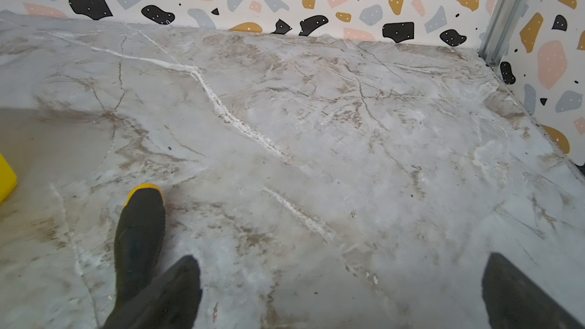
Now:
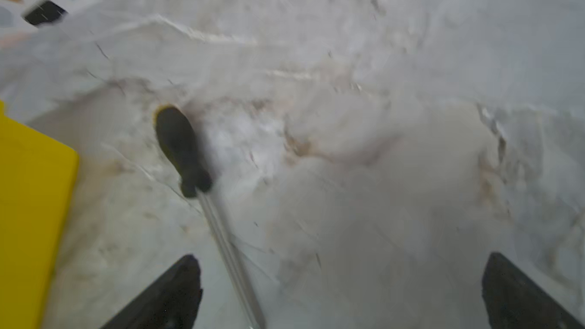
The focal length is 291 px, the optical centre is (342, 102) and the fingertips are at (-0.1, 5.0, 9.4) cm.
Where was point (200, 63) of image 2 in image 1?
[212, 145]
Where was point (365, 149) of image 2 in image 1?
out of view
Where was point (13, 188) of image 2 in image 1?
out of view
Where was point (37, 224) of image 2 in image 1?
out of view
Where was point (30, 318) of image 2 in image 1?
out of view
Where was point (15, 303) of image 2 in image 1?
out of view
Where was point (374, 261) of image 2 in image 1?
out of view
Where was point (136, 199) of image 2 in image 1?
[41, 295]
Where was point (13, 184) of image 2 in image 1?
out of view
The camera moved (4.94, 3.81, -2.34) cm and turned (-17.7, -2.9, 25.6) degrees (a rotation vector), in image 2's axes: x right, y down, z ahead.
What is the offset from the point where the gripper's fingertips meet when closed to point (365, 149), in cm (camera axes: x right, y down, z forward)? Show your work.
In image 1: out of view, so can't triangulate
Estimated depth ≈ 20.3 cm
Right of the camera ≈ 1.6 cm
Down from the camera ≈ 3.1 cm
From the fingertips = (right, down, depth) − fingertips = (1.6, 3.1, 20.3) − (-0.1, 5.0, 9.4) = (1.7, -1.9, 10.9) cm
Would the fingertips close on that exact spot? no
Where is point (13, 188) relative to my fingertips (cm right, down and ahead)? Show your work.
In image 1: out of view, so can't triangulate
Estimated depth ≈ 20.9 cm
Right of the camera ≈ -23.8 cm
Down from the camera ≈ 5.8 cm
From the fingertips = (right, down, depth) − fingertips = (-23.8, 5.8, 20.9) − (-0.1, 5.0, 9.4) = (-23.7, 0.8, 11.5) cm
Would the fingertips close on that exact spot? no
